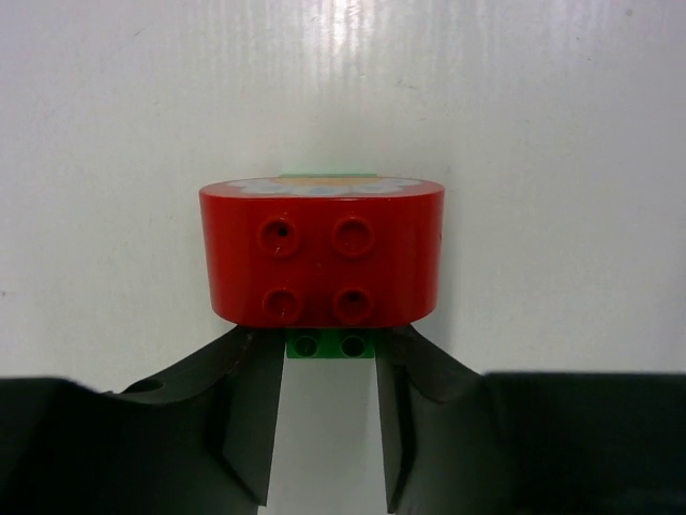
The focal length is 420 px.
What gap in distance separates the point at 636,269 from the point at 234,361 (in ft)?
0.46

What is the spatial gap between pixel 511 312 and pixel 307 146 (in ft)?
0.31

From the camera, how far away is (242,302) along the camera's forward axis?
0.10 metres

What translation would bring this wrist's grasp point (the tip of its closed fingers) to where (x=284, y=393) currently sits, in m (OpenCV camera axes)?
(-0.018, 0.034, 0.014)

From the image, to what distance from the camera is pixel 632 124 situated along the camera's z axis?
13.3cm

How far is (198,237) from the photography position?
14.5 cm

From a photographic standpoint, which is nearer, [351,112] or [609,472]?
[609,472]

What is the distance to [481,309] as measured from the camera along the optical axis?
153mm

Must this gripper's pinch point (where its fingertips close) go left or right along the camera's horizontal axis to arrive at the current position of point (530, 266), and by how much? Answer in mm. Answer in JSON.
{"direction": "right", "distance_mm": 71}

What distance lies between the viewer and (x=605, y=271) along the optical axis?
0.15m

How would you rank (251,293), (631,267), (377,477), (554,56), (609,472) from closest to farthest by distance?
(609,472), (251,293), (554,56), (631,267), (377,477)

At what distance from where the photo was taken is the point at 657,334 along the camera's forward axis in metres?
0.15

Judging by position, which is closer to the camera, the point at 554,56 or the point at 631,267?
the point at 554,56

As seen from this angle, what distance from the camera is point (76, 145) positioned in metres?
0.14

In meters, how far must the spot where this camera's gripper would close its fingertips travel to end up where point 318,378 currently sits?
0.03

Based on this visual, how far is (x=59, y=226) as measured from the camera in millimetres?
144

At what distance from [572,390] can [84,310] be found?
16.7 cm

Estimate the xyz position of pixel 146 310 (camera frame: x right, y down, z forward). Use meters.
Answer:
(-0.074, 0.017, 0.154)

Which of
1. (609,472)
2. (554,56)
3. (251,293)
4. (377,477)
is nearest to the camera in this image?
(609,472)

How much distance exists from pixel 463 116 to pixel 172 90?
9.3 centimetres

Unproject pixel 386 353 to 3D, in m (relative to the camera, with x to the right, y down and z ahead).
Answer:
(0.010, 0.022, 0.101)

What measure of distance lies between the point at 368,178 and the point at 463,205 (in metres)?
0.04

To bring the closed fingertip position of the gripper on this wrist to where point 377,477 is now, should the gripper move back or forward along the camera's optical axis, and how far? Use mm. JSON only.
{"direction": "forward", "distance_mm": 26}

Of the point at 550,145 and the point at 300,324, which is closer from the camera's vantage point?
the point at 300,324

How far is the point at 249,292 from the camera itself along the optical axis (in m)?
0.10

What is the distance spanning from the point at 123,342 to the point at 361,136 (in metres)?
0.12

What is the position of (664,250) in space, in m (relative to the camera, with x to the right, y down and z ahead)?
(0.112, -0.004, 0.146)
